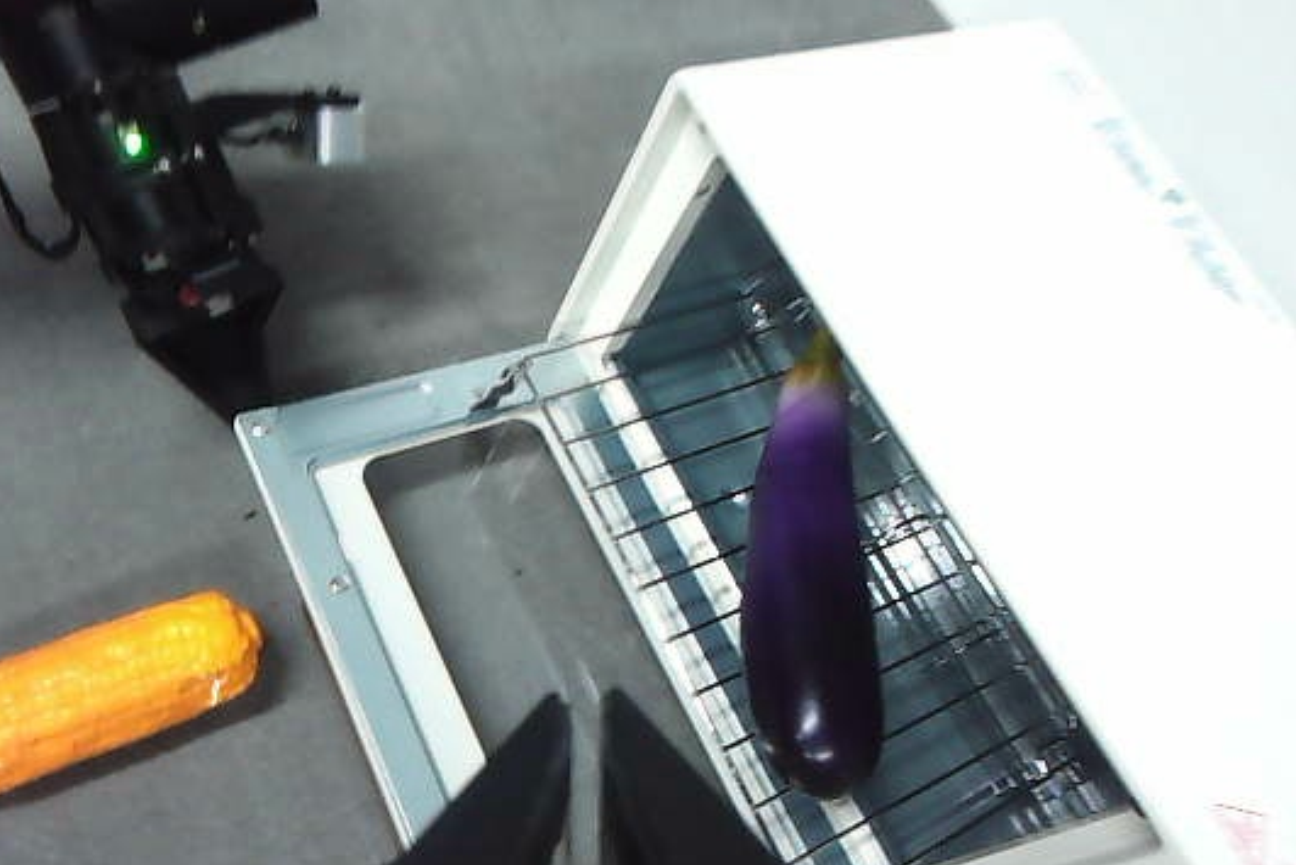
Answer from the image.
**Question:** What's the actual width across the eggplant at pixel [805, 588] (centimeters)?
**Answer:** roughly 4.7 centimeters

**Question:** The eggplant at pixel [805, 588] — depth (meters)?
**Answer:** It's roughly 0.418 meters from the lens.

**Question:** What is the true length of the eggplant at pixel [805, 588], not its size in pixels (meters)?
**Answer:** Roughly 0.175 meters.

